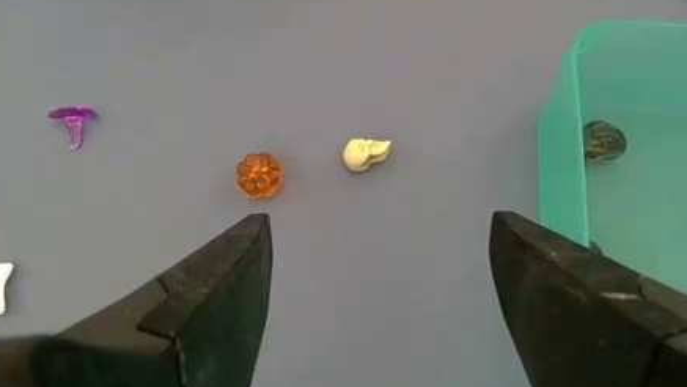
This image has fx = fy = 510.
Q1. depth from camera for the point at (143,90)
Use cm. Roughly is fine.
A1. ~28cm

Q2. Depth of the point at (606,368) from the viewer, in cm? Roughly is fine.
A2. ~7cm

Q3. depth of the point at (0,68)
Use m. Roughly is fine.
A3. ~0.29m

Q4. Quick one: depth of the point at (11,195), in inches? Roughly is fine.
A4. ~10in

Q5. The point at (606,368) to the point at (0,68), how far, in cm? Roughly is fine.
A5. ~33cm

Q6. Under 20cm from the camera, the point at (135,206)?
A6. no

